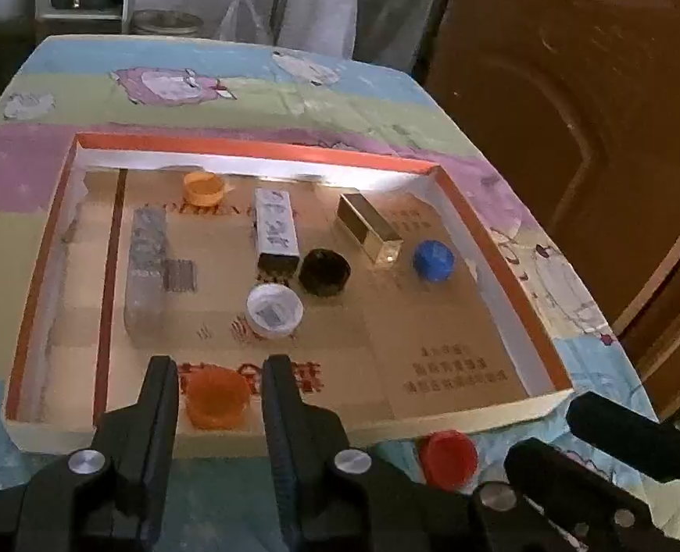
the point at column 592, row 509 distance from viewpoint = 4.4 inches
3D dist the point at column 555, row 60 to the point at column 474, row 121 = 11.2 inches
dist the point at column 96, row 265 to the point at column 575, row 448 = 12.6 inches
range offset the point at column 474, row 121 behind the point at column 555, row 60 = 10.4 inches
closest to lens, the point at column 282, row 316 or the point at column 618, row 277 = the point at column 282, row 316
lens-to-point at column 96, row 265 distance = 9.8 inches
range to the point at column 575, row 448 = 10.8 inches
